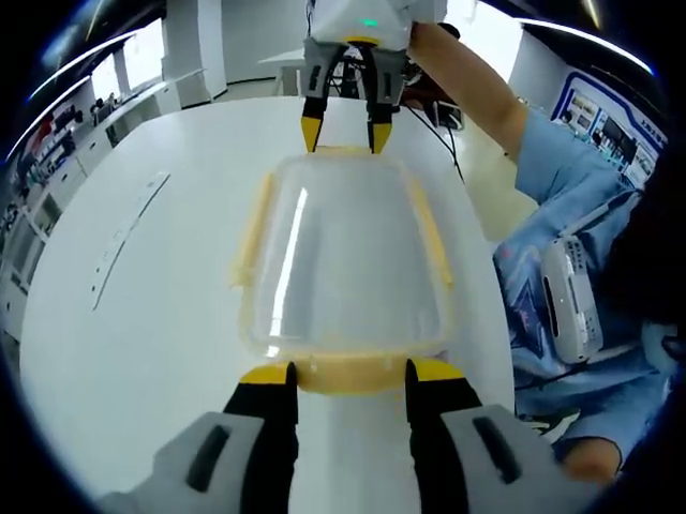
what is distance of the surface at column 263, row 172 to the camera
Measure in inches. About 13.0 in.
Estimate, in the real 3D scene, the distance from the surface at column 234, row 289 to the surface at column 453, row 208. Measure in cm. About 32.3 cm.
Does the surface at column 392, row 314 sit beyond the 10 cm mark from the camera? Yes.
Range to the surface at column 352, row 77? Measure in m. About 1.509 m.
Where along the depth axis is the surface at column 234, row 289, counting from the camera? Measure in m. About 0.218 m.
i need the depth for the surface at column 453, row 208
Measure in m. About 0.320 m.
